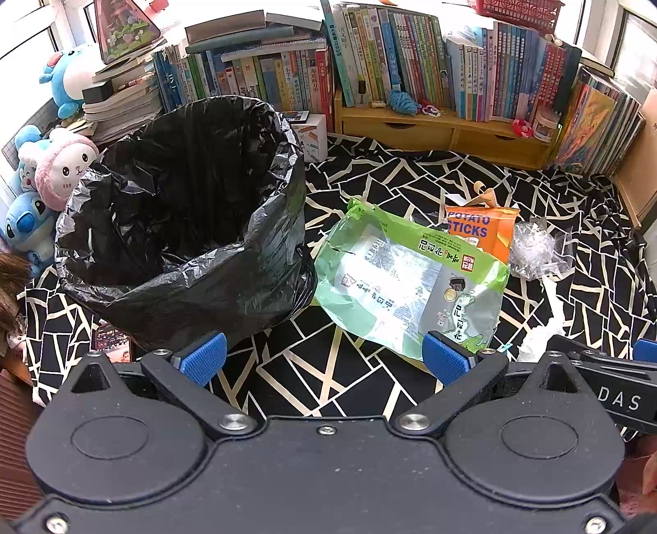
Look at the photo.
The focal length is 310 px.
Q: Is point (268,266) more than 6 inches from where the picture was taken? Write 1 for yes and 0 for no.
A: 1
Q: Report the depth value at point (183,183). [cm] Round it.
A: 39 centimeters.
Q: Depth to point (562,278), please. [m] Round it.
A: 0.42 meters.
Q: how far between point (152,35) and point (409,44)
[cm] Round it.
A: 52 centimeters.
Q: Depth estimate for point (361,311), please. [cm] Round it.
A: 39 centimeters.
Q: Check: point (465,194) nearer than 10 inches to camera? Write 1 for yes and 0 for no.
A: 0
